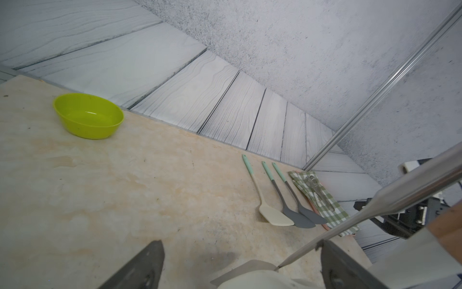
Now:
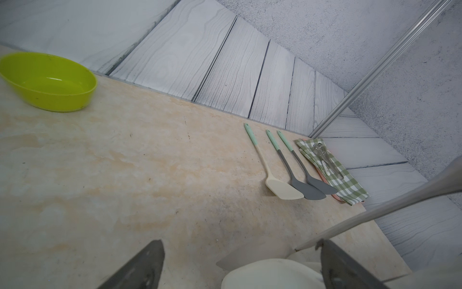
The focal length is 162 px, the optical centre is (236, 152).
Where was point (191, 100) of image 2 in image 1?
[197, 132]
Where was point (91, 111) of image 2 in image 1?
[115, 139]
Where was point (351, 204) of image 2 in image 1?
[341, 236]
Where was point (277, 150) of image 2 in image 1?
[271, 180]
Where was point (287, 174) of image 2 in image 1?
[280, 203]
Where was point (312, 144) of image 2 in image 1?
[305, 176]
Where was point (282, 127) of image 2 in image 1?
[277, 159]
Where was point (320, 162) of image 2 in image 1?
[312, 193]
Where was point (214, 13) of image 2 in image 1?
[221, 67]
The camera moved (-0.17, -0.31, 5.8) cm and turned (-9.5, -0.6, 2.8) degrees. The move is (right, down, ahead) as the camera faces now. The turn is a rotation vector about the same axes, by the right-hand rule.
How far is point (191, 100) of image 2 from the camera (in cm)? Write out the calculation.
Match in image 1: (197, 132)
Lens distortion: small
Corrected for the turn = (197, 132) rotated by (9.5, 0.6, -2.8) degrees = (196, 106)
Disparity in y = 106 - 100 = 6 px, too small to triangulate
Estimated depth ≈ 52.0 cm
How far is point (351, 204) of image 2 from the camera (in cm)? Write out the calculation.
Match in image 1: (341, 236)
Lens distortion: small, but non-square pixels can throw off triangulation
Estimated depth ≈ 56.5 cm
